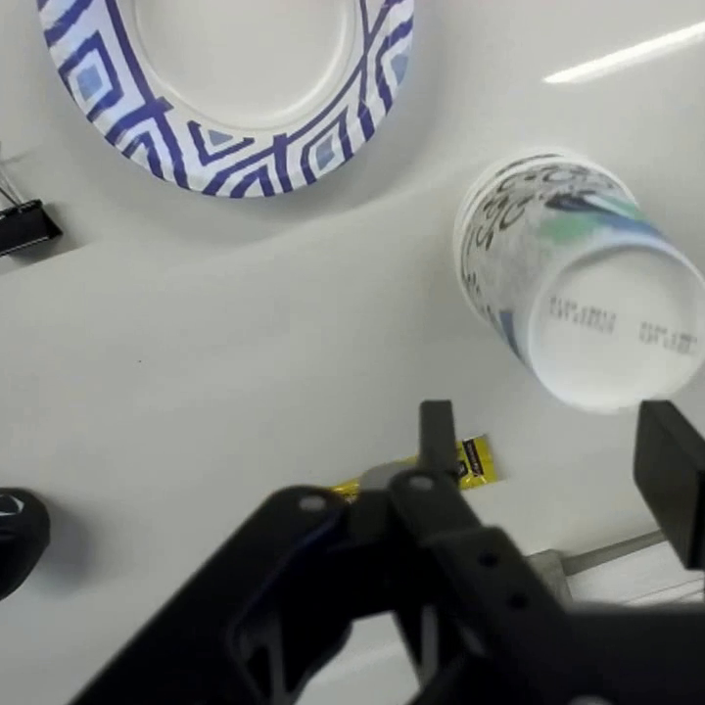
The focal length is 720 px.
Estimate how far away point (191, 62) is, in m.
0.328
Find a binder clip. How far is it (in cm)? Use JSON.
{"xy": [17, 226], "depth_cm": 34.4}
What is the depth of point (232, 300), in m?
0.373
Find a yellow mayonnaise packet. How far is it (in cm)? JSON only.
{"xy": [478, 473], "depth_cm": 40.9}
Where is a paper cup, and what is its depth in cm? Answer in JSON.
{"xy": [591, 295], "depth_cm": 24.1}
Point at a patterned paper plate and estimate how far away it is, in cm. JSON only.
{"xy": [234, 89], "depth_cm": 33.3}
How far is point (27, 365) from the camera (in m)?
0.383
